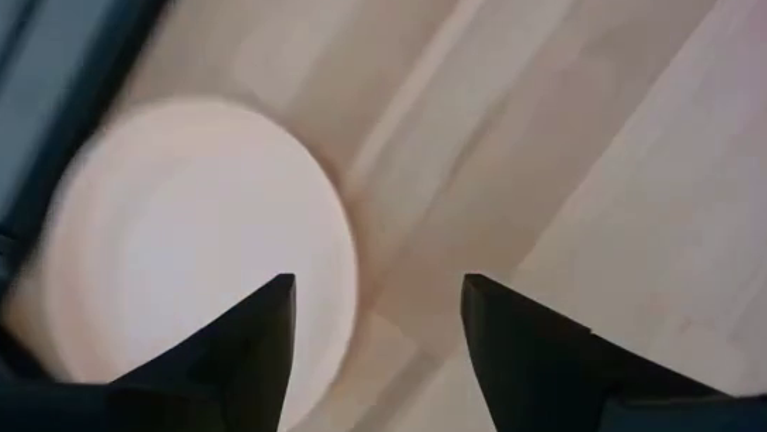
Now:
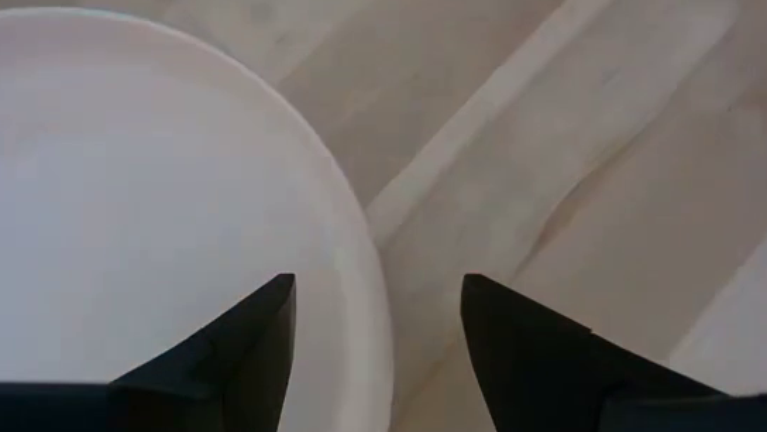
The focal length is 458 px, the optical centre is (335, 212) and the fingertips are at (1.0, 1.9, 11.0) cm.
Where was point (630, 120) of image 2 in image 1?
[508, 79]
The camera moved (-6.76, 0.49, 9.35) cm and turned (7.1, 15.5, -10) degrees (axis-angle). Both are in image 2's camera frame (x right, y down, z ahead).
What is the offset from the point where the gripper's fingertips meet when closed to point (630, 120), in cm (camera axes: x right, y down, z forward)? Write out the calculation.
Match in image 1: (508, 79)
Lens distortion: small
With the camera's turn undone = (508, 79) rotated by (-7.1, -15.5, 10) degrees = (388, 164)
Shift in x = 388 - 630 = -242 px
Pixels from centre = 388 - 335 = 53 px
Depth = (focal length · move right - pixels from centre · move ahead) / shift = (458 · (-6.76) - 53 · 9.35) / (-242) = (-3096.08 - 495.55) / (-242) = -3591.63 / (-242) = 14.8 cm
Right of the camera = (x - centre x) · depth / focal length = (630 - 335) · 14.8 / 458 = 9.5 cm
Down from the camera = (y - centre y) · depth / focal length = (120 - 212) · 14.8 / 458 = -3.0 cm
From the fingertips = (right, down, depth) - fingertips = (9.5, -3.0, 14.8) - (1.0, 1.9, 11.0) = (8.5, -4.9, 3.8) cm
Between the fingers? no
